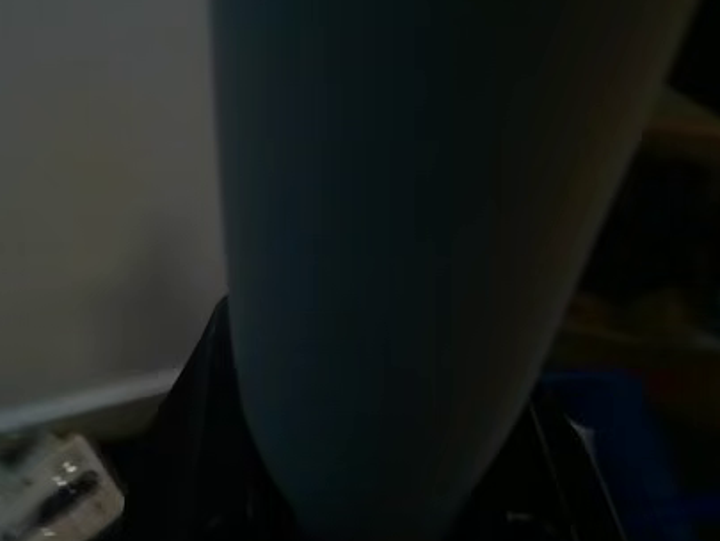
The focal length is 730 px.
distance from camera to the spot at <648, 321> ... 90.1 centimetres
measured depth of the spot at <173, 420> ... 6.9 centimetres
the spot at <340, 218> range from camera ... 5.3 centimetres
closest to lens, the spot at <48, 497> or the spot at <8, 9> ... the spot at <8, 9>
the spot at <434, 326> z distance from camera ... 5.8 centimetres
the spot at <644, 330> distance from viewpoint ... 89.6 centimetres
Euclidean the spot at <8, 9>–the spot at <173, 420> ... 37.2 centimetres
